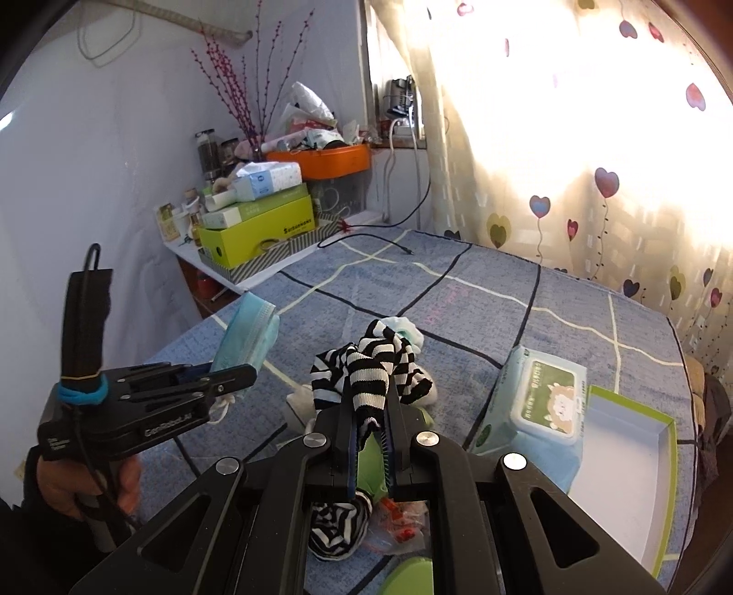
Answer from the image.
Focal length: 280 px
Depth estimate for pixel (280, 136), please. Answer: 0.684 m
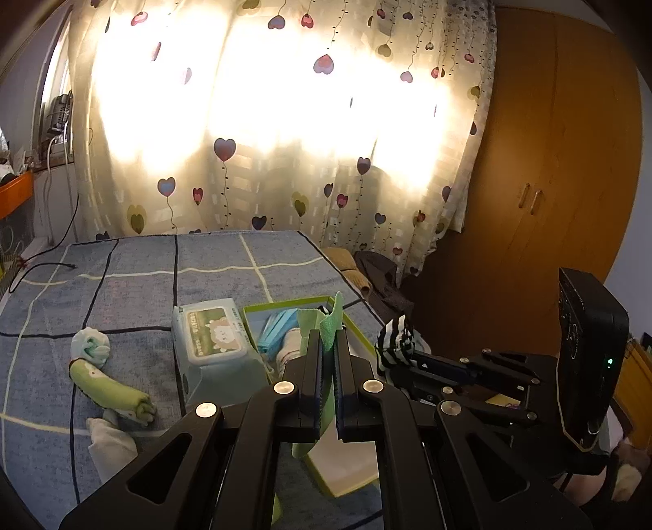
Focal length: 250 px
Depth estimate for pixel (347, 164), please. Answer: 0.763 m
